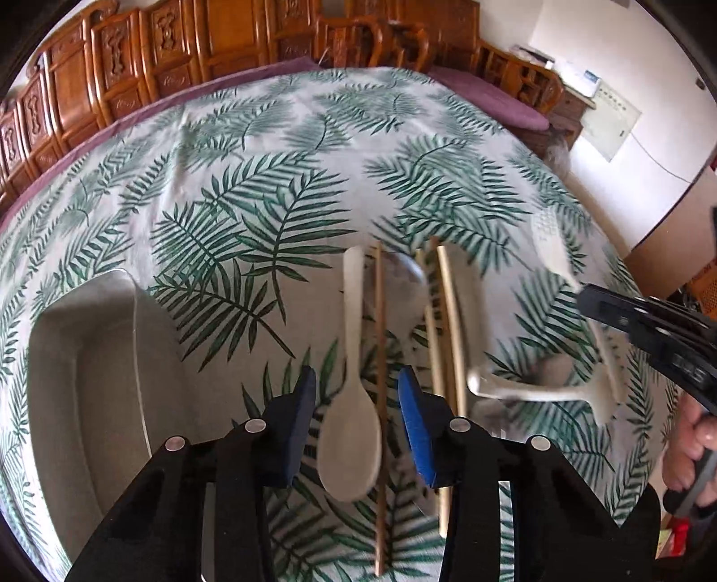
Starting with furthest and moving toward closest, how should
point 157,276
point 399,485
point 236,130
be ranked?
point 236,130, point 157,276, point 399,485

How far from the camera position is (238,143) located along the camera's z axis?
254mm

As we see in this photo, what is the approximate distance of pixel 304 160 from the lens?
242 millimetres

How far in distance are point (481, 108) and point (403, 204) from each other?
756 millimetres

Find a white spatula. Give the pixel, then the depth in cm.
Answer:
[537,392], 14.6 cm

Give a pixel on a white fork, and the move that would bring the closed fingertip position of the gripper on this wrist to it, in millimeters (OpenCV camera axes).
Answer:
(553, 255), offset (134, -69, 21)

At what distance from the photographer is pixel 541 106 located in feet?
2.43

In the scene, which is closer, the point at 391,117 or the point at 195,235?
the point at 195,235

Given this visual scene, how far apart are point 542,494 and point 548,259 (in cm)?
16.0

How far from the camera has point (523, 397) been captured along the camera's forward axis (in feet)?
0.48

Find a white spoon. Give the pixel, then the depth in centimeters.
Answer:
(351, 416), 13.7 centimeters

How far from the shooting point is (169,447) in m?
0.06

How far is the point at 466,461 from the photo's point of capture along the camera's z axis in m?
0.06

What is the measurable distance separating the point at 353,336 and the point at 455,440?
10.2 centimetres

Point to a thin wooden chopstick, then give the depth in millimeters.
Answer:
[380, 403], 149 millimeters

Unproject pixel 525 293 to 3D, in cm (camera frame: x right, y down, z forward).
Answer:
(13.7, -1.0, 19.6)

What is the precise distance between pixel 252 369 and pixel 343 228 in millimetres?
122

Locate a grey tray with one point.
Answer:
(80, 371)

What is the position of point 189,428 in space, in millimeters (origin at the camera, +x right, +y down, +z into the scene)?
(-93, 68, 121)

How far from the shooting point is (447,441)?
7.3cm

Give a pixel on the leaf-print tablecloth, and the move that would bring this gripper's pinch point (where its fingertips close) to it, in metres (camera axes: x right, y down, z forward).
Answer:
[278,148], offset (-0.084, -0.201, 0.120)

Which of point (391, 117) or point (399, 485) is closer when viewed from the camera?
point (399, 485)

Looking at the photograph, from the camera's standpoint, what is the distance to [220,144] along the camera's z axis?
0.832 ft
